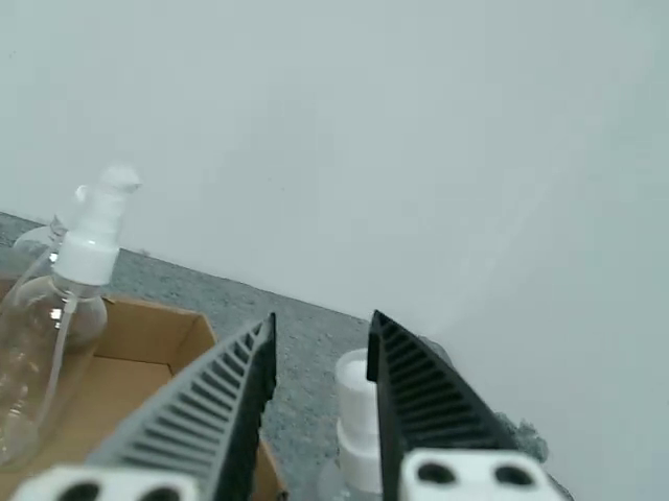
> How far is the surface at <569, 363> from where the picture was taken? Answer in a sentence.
The surface at <569, 363> appears at a camera distance of 0.613 m.
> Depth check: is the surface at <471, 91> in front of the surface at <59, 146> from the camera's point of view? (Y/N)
N
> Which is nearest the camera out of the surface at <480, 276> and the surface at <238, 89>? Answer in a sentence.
In the comparison between the surface at <480, 276> and the surface at <238, 89>, the closer to the camera is the surface at <238, 89>.
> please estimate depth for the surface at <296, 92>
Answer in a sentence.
The range from the camera to the surface at <296, 92> is 0.490 m.
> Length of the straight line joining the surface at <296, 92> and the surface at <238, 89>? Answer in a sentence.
The distance of the surface at <296, 92> from the surface at <238, 89> is about 0.059 m.
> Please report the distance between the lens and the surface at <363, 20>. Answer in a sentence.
Measured from the camera, the surface at <363, 20> is 0.475 m away.
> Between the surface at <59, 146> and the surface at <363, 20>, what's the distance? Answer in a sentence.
The Euclidean distance from the surface at <59, 146> to the surface at <363, 20> measures 0.316 m.
